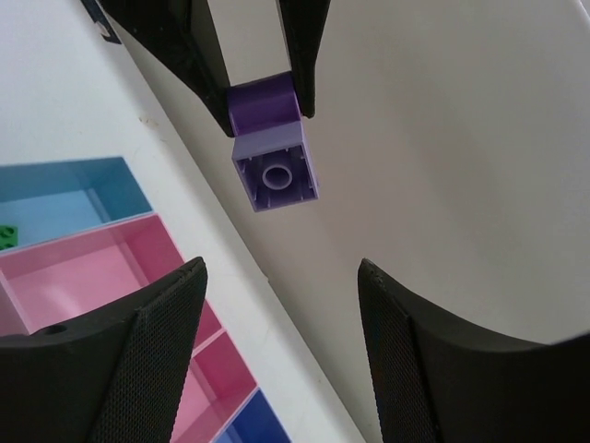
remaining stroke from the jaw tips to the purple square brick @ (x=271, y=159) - 4 cm
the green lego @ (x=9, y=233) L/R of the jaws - left
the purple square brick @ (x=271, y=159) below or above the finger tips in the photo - above
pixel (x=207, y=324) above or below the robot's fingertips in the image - below
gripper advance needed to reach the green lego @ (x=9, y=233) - 12 cm
